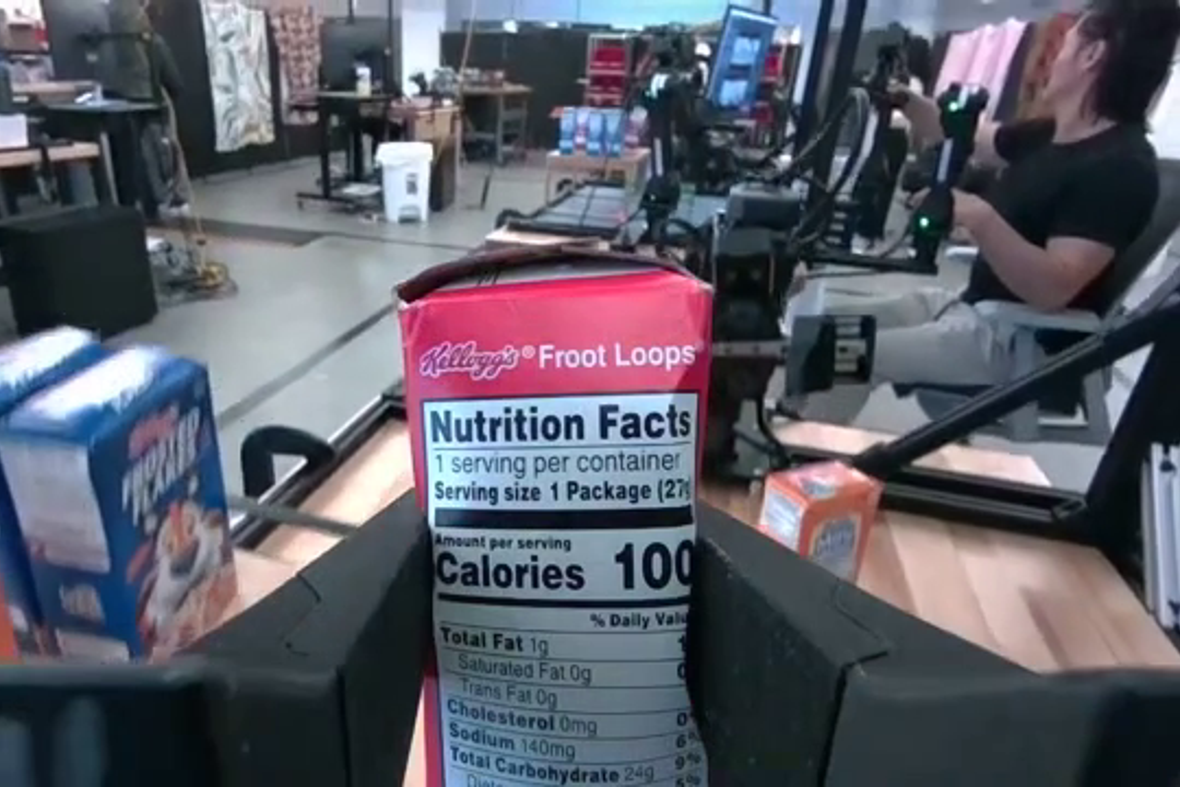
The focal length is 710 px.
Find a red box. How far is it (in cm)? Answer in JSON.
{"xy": [556, 337], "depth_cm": 8.7}
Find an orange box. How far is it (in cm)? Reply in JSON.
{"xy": [818, 495], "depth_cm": 49.9}
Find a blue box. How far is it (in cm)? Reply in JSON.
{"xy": [108, 444], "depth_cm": 24.7}
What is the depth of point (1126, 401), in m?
0.619
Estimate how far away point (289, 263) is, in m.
4.854
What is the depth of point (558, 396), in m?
0.087
